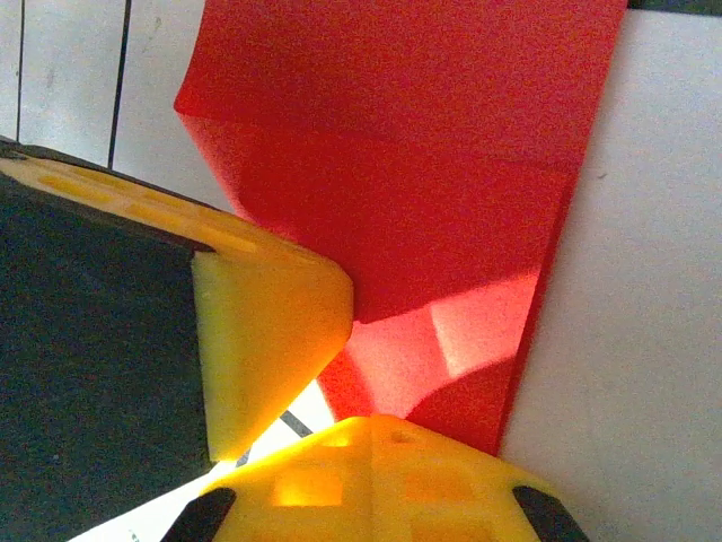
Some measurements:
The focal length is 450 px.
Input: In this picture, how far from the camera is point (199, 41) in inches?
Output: 4.8 inches.
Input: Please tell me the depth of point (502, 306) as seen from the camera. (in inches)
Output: 3.0 inches.
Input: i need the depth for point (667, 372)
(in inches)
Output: 2.5 inches.
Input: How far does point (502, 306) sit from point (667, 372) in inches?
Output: 1.0 inches.
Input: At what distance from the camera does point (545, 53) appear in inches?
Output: 2.7 inches.
